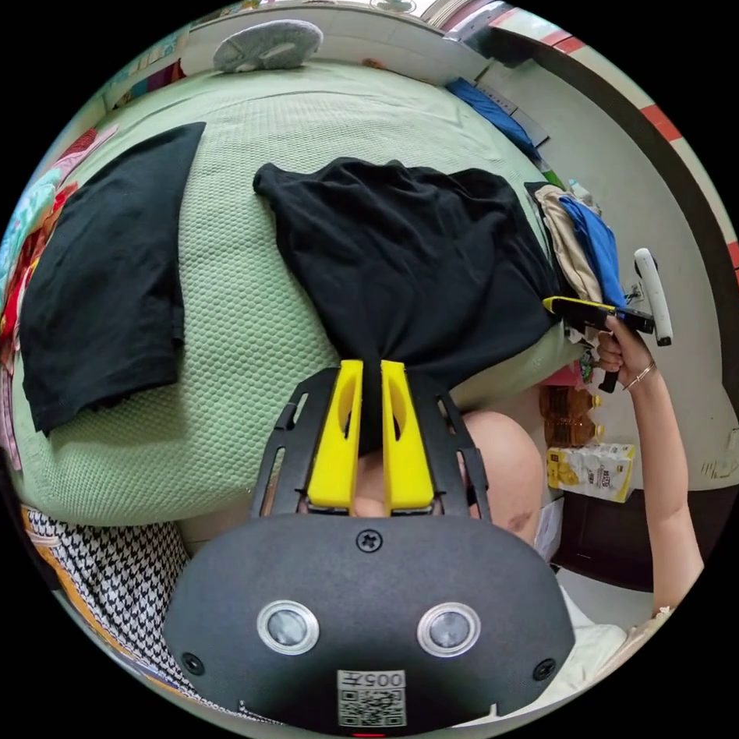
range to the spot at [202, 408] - 7.3 inches
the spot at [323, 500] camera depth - 2.5 inches
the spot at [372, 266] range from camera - 9.8 inches
